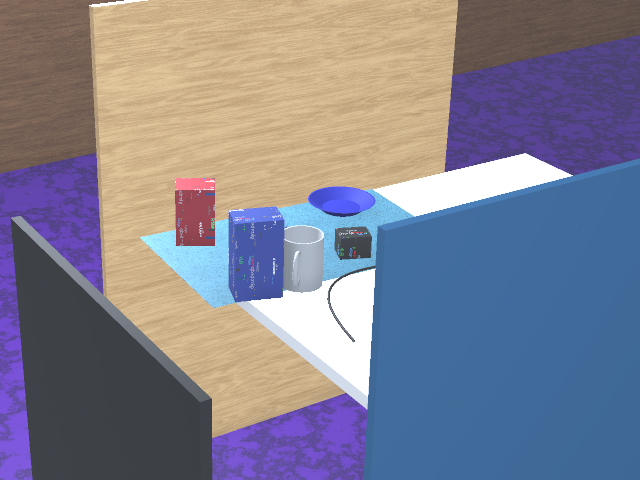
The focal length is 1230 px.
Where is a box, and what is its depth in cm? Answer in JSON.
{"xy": [255, 253], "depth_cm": 233.3}
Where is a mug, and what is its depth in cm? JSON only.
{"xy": [303, 258], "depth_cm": 237.9}
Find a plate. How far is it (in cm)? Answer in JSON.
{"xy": [341, 200], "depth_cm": 281.7}
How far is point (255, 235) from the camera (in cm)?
231.7
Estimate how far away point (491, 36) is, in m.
6.401
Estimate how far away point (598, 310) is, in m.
2.298
